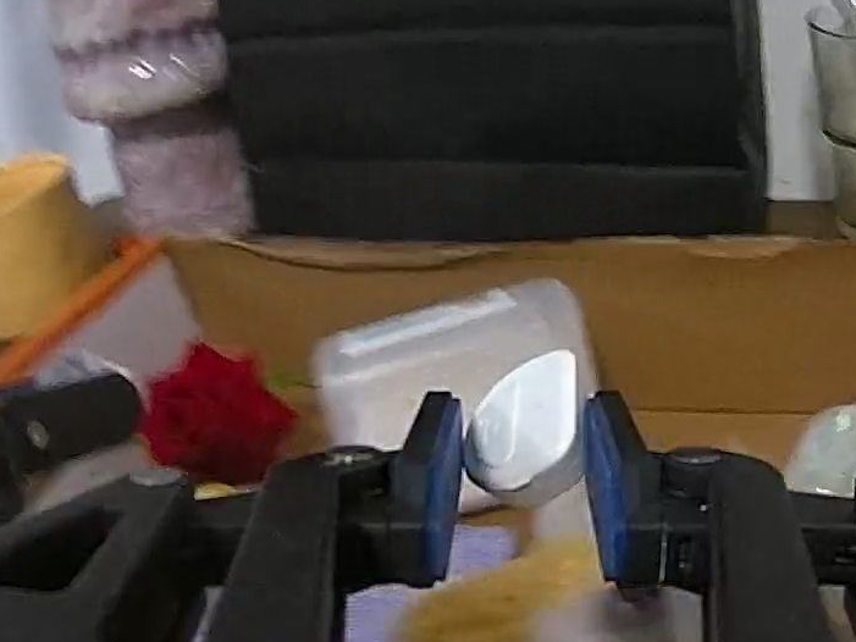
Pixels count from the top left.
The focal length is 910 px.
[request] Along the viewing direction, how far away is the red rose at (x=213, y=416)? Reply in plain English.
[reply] Around 297 mm.
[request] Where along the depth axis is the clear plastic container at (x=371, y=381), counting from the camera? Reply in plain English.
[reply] The clear plastic container at (x=371, y=381) sits about 278 mm away.
